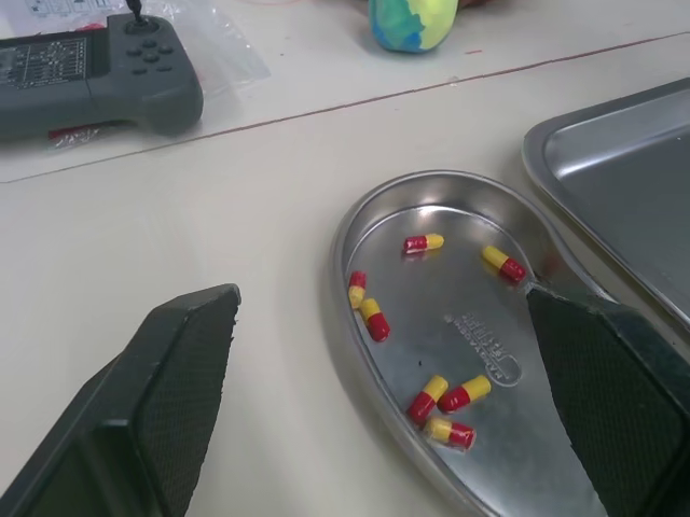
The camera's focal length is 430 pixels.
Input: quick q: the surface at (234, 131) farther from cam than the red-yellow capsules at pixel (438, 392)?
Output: Yes.
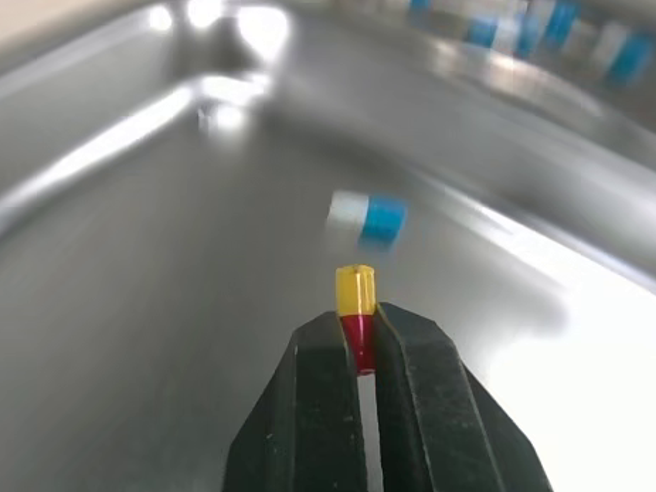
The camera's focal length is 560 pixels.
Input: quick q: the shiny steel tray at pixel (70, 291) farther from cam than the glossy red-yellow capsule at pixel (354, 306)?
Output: Yes.
